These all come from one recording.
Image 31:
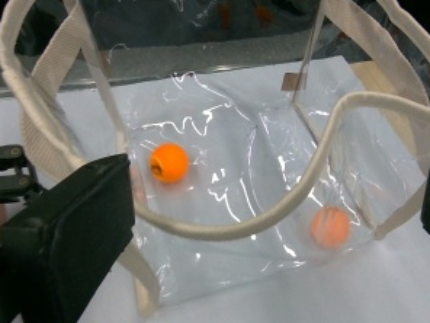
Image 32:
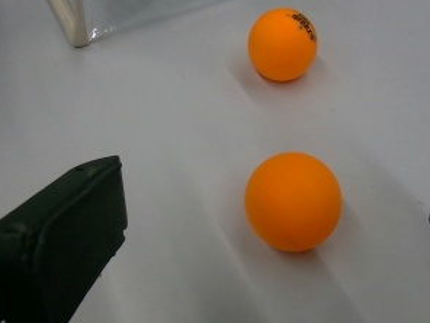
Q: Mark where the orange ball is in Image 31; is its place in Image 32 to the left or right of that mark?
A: right
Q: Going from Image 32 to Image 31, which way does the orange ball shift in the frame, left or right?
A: left
